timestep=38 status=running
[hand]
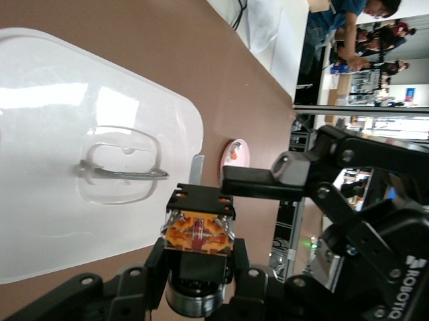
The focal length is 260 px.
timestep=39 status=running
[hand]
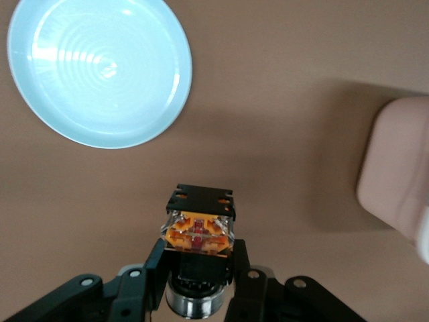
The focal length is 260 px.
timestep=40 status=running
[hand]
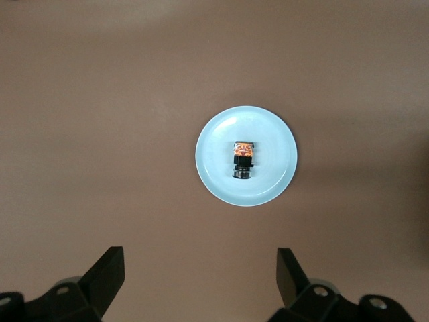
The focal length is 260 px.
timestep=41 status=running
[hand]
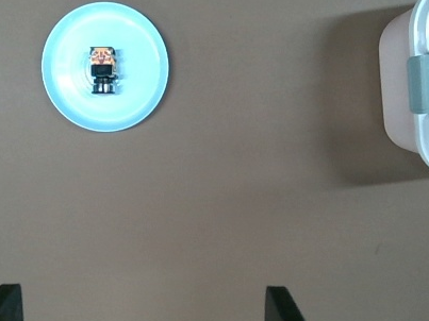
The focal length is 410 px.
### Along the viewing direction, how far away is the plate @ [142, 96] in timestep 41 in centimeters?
roughly 60 cm

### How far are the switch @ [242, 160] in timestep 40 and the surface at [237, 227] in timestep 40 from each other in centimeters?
roughly 14 cm

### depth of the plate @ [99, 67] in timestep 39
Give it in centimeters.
roughly 29 cm

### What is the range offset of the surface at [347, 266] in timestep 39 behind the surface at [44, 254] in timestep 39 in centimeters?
roughly 16 cm

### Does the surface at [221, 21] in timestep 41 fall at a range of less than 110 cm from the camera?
yes

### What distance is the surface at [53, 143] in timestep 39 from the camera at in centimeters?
roughly 30 cm

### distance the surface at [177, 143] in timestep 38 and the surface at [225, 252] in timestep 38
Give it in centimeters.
roughly 30 cm

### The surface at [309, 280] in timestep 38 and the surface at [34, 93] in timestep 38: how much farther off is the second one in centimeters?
roughly 12 cm

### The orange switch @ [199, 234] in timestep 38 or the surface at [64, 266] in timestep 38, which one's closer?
the orange switch @ [199, 234] in timestep 38

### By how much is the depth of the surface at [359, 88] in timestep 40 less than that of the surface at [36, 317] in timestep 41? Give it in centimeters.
20 cm

